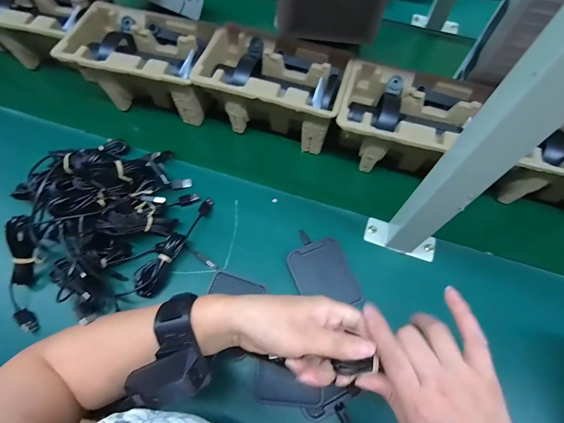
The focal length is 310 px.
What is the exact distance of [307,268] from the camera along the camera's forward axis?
16.37 inches

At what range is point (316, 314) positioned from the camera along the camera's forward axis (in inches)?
9.98

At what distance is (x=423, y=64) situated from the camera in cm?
74.3

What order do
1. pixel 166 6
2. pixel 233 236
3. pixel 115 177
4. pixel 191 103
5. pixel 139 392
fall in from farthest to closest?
pixel 166 6 > pixel 191 103 > pixel 233 236 > pixel 115 177 > pixel 139 392

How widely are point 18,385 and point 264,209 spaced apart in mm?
327

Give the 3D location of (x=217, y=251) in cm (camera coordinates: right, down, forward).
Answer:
(-9.2, 5.7, 43.7)

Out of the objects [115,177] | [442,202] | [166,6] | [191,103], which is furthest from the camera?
[166,6]

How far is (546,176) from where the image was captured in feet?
1.378

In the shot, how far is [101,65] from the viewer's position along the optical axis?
0.463m

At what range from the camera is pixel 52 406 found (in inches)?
9.66

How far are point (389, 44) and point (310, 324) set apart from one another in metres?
0.749

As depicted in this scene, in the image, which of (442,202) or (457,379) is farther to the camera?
(442,202)

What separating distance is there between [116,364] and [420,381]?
9.73 inches

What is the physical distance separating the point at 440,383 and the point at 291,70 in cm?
47.0

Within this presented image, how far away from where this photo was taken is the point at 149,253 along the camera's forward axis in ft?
1.406

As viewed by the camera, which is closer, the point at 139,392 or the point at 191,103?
the point at 139,392

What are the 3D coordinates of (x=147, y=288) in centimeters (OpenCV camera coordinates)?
(-17.7, 10.1, 40.4)

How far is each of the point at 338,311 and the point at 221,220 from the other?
24.9 centimetres

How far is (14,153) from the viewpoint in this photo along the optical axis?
0.578 m

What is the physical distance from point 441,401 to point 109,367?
264 mm

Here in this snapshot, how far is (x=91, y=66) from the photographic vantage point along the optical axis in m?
0.468

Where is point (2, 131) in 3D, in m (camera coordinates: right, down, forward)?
(-0.502, -0.143, 0.551)

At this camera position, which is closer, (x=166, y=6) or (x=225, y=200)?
(x=225, y=200)
